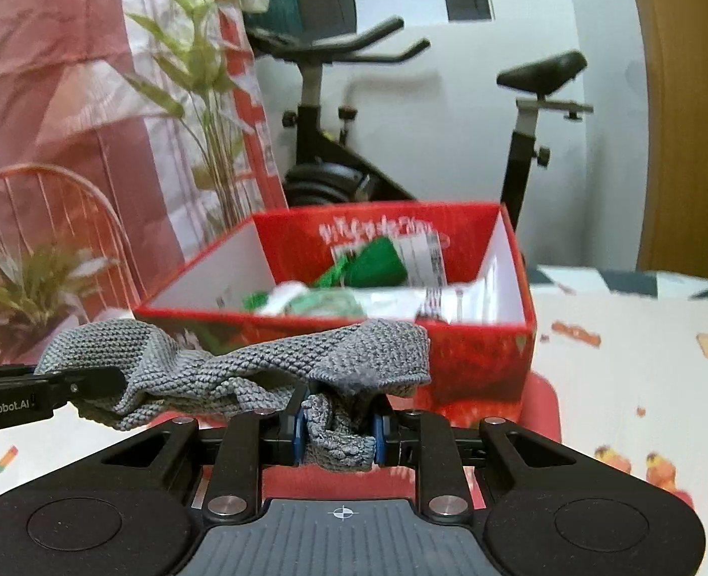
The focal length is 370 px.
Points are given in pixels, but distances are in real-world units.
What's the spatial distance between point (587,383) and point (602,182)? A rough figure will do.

about 84 centimetres

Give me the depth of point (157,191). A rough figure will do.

about 61 centimetres

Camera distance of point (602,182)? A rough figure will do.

about 86 centimetres

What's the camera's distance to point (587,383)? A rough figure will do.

about 29 centimetres

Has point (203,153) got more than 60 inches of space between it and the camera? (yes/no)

no

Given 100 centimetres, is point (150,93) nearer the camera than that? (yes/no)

yes

